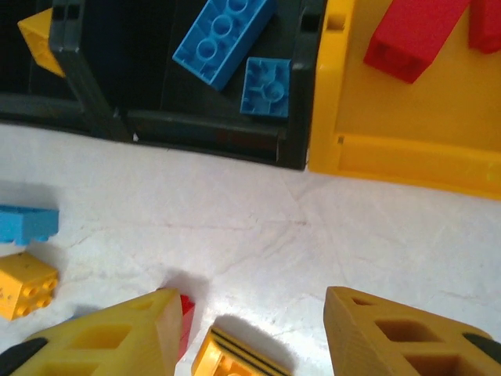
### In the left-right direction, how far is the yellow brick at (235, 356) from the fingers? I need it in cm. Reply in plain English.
Probably 0.9 centimetres to the left.

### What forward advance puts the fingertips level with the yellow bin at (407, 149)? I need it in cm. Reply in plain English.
6.8 centimetres.

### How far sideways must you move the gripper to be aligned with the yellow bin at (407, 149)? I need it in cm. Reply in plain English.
Estimate: 7.3 centimetres to the right.

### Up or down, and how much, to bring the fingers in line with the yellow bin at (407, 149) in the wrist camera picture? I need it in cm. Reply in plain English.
Just 2.6 centimetres up.

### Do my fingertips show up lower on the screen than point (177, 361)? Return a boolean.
False.

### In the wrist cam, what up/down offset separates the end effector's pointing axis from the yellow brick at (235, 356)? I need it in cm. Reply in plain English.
10.8 centimetres down in the tool frame.

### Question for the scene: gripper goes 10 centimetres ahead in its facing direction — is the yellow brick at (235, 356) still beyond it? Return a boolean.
false

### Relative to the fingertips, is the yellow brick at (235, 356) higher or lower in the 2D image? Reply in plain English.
In the 2D image, the yellow brick at (235, 356) appears lower than the fingertips.

